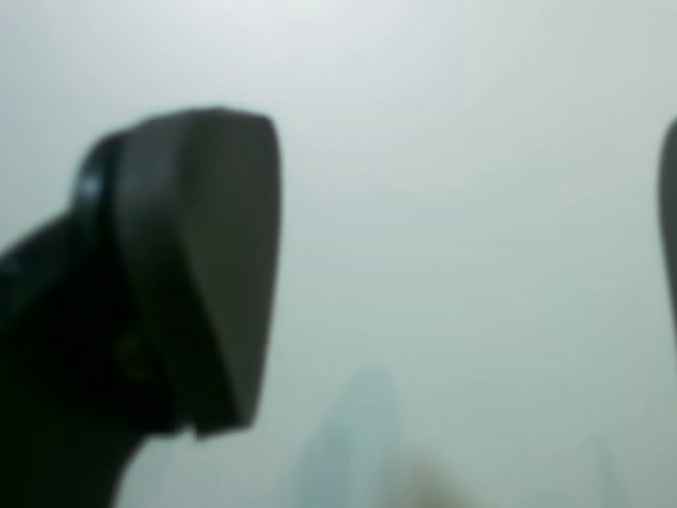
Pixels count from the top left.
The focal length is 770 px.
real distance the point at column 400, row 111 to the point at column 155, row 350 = 12.2 centimetres
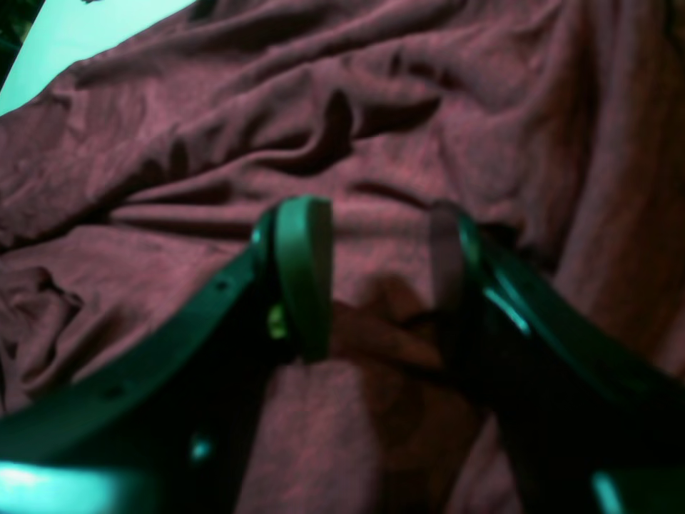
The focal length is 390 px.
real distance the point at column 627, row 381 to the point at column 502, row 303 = 2.5 centimetres
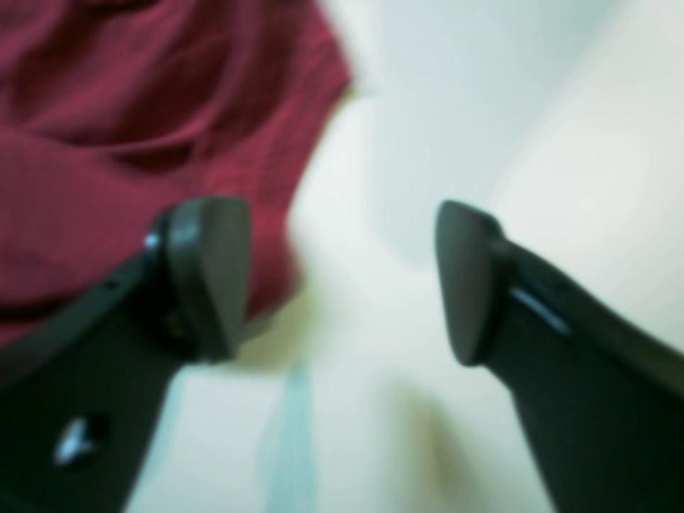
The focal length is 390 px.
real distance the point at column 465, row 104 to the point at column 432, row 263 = 9.8 centimetres
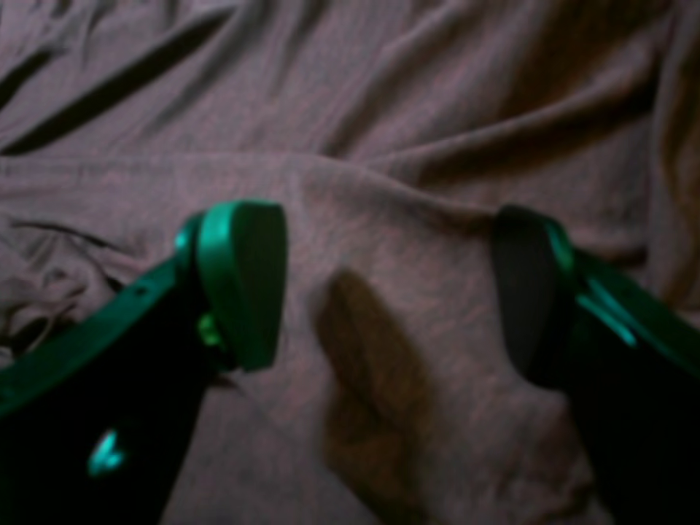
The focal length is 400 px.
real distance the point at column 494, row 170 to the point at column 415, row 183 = 2.6 centimetres
